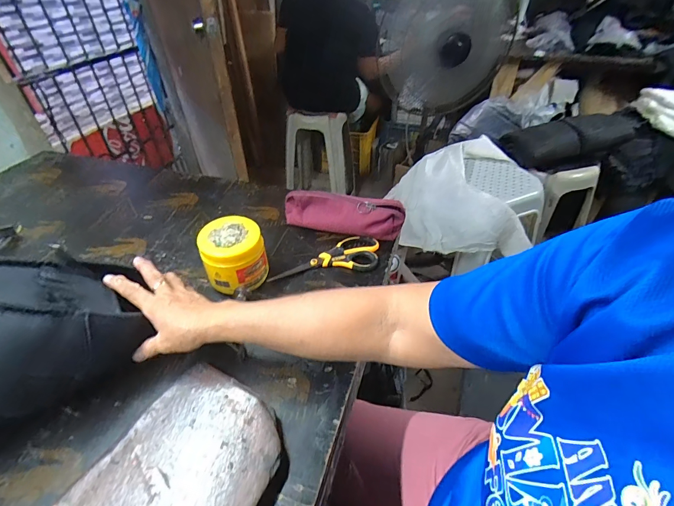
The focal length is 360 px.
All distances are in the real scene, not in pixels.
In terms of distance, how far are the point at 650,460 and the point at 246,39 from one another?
2.695 meters

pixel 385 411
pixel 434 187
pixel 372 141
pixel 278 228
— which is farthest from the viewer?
pixel 372 141

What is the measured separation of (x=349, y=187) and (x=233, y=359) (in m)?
1.718

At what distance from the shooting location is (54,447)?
15.83 inches

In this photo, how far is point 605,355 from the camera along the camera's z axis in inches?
7.78

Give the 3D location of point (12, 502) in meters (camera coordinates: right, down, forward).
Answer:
(-0.329, 0.253, 0.361)

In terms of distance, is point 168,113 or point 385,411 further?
point 168,113

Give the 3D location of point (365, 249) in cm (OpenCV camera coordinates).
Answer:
(5.0, -0.6, 62.3)

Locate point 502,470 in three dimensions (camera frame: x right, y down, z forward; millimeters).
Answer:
(115, 151, 247)

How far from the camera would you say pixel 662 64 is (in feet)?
4.222

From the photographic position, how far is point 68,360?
0.382 meters

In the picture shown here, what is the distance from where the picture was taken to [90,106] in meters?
1.693

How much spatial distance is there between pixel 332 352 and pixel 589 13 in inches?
63.08

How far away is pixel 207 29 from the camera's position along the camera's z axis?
1233 mm

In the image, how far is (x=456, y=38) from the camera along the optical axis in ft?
3.401

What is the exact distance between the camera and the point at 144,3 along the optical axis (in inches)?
71.74

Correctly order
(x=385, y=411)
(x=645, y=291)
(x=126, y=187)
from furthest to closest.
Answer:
(x=126, y=187)
(x=385, y=411)
(x=645, y=291)

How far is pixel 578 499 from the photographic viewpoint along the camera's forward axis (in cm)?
19.4

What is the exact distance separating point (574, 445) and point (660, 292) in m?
0.099

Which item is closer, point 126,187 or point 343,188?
point 126,187

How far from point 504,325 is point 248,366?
1.074ft

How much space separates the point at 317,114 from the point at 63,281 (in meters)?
1.397
